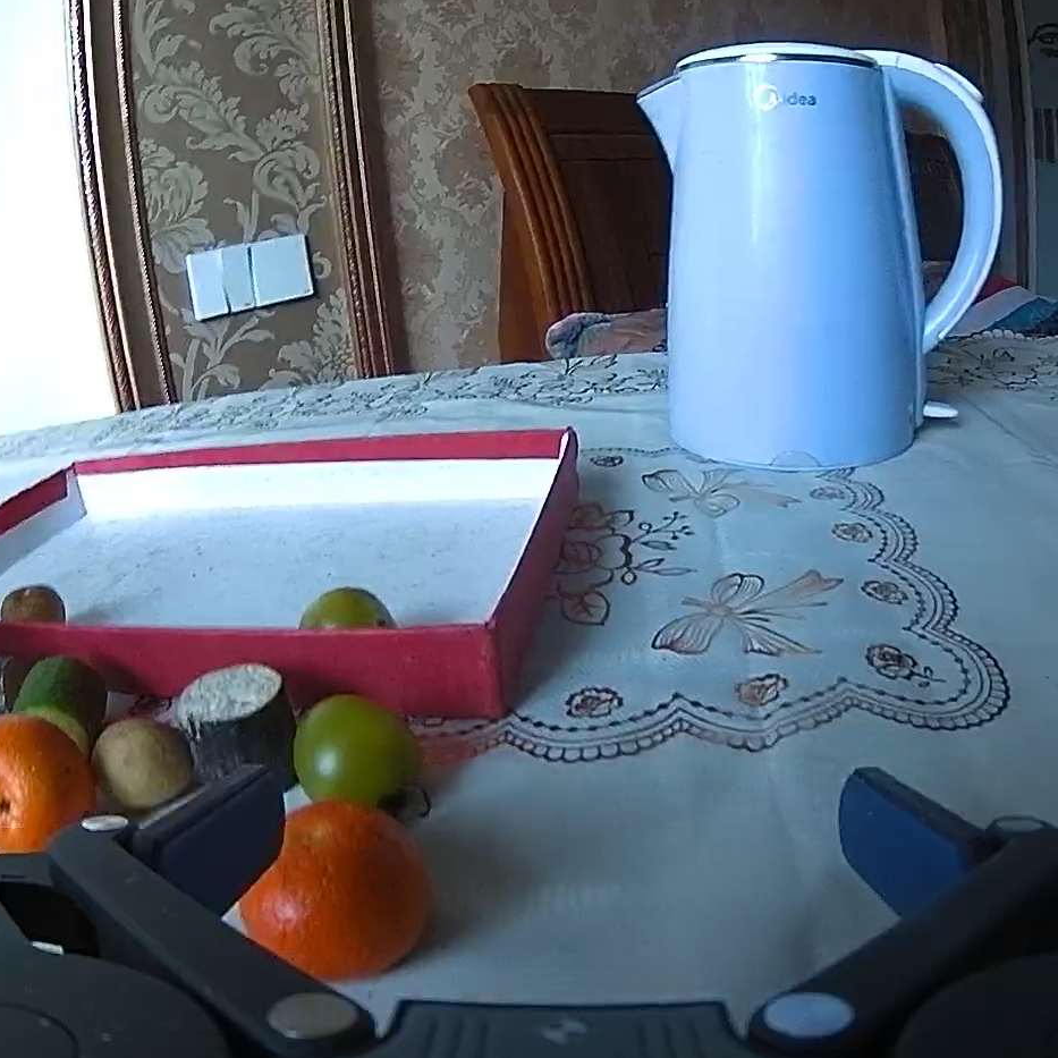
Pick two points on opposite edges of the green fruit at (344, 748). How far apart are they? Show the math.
Actual span ≈ 3.3 cm
Endpoints: (295, 743), (420, 757)
Span in pixels = √((420 − 295)² + (757 − 743)²) = 126 px
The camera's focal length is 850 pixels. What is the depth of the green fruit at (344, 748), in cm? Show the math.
Depth = focal length × actual span ÷ span in pixels = 850 × 3.3 ÷ 126 = 22.3 cm
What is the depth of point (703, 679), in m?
0.265
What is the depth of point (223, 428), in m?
0.623
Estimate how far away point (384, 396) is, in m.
0.669
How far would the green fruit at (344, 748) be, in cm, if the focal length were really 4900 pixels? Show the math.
Depth = focal length × actual span ÷ span in pixels = 4900 × 3.3 ÷ 126 = 128.3 cm
